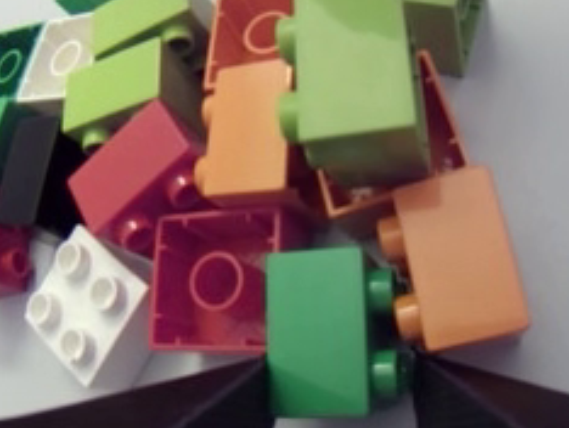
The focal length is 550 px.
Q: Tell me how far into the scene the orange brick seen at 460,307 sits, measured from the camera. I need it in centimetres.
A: Looks like 9.4 cm.
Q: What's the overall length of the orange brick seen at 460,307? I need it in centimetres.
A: Looks like 3.1 cm.
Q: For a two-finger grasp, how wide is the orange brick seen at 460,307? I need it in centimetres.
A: Something like 1.9 cm.
